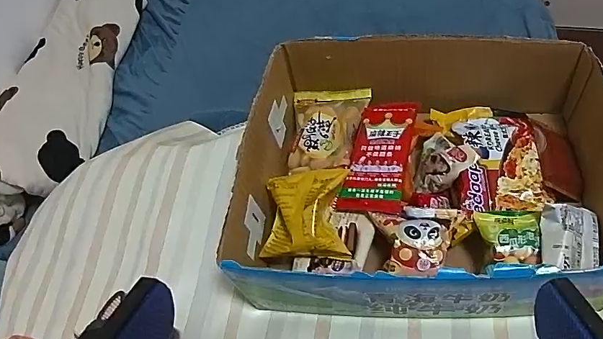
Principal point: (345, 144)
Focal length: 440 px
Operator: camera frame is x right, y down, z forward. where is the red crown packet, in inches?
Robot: (1.1, 0.2, 16.5)
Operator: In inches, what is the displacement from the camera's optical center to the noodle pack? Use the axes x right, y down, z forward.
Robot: (6.3, 0.7, 15.9)
